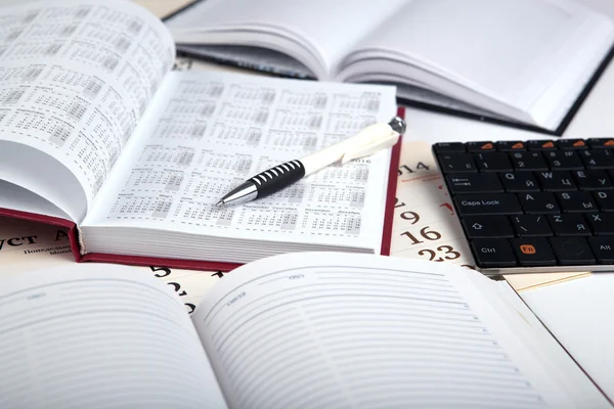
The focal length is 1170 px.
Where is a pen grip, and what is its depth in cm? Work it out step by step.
Location: (277, 178)
Edge pixels: (256, 187), (304, 167)
Span in pixels = √((304 - 256)² + (187 - 167)²) = 52 px
Real span ≈ 2.5 cm
Depth = focal length × real span / span in pixels = 1170 × 2.5 / 52 = 56.2 cm
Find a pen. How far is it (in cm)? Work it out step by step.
Location: (316, 162)
Edge pixels: (216, 205), (404, 125)
Span in pixels = √((404 - 216)² + (205 - 125)²) = 204 px
Real span ≈ 10.0 cm
Depth = focal length × real span / span in pixels = 1170 × 10.0 / 204 = 57.4 cm
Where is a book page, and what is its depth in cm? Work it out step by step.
Location: (238, 149)
Edge pixels: (110, 180), (389, 152)
Span in pixels = √((389 - 110)² + (180 - 152)²) = 280 px
Real span ≈ 13.9 cm
Depth = focal length × real span / span in pixels = 1170 × 13.9 / 280 = 58.1 cm
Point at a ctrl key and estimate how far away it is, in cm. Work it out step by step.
Location: (493, 253)
Edge pixels: (471, 245), (515, 258)
Span in pixels = √((515 - 471)² + (258 - 245)²) = 46 px
Real span ≈ 2.1 cm
Depth = focal length × real span / span in pixels = 1170 × 2.1 / 46 = 53.4 cm
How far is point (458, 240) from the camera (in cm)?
54.9
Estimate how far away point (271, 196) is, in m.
0.554
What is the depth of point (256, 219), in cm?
53.7
